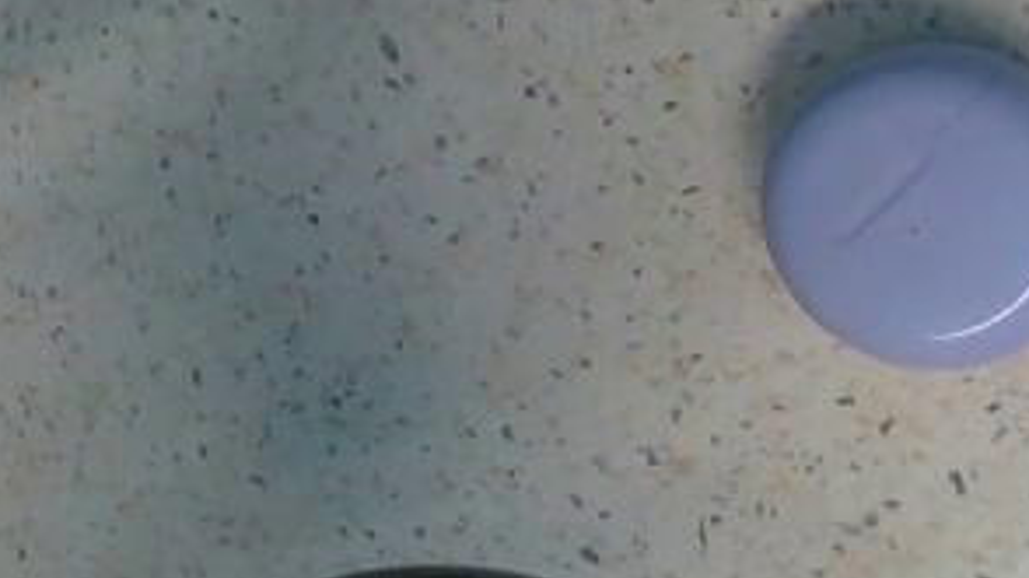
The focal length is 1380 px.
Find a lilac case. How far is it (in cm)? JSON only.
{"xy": [939, 204], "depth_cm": 19.5}
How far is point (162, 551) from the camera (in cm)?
33.0
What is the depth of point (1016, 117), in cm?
18.8
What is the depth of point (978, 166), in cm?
19.1
